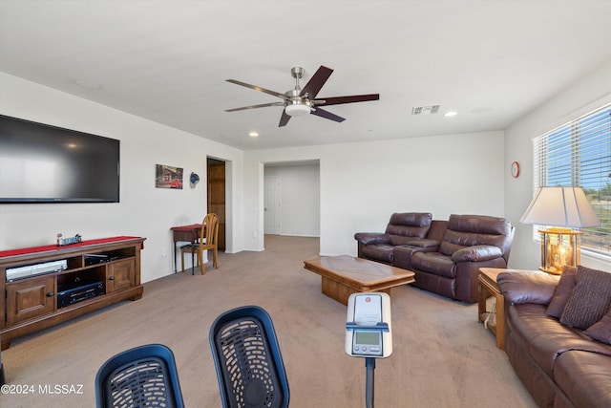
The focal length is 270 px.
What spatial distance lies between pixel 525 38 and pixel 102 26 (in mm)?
3080

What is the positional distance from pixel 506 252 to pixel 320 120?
3.04 m

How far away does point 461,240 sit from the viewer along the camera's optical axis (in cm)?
378

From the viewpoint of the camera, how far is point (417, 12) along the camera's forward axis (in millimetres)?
1747

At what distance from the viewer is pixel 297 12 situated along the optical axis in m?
1.75

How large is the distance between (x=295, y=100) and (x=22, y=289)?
2.84 meters

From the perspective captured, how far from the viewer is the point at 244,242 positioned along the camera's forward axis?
6523 millimetres

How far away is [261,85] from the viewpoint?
2.81m

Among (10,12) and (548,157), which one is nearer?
(10,12)

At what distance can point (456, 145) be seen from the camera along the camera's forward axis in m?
5.04

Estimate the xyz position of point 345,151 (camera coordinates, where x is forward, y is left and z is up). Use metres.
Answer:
(5.77, -0.85, 1.13)

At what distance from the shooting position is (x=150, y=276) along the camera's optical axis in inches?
159

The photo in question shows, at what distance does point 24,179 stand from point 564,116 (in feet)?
18.4

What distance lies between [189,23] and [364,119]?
279 centimetres

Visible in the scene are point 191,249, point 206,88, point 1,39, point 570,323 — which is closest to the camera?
point 570,323

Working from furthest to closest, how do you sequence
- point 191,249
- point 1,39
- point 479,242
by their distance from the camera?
point 191,249 > point 479,242 > point 1,39

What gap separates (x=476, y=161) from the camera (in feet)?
16.2

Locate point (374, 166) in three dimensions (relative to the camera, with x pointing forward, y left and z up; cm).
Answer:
(557, -143, 77)

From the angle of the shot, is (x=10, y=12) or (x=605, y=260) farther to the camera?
(x=605, y=260)

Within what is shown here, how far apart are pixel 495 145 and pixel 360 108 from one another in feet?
9.74

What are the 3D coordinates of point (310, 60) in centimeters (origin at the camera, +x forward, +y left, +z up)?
(231, -5, 123)

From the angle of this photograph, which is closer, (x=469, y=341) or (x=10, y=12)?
(x=10, y=12)

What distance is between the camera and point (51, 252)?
2.46m
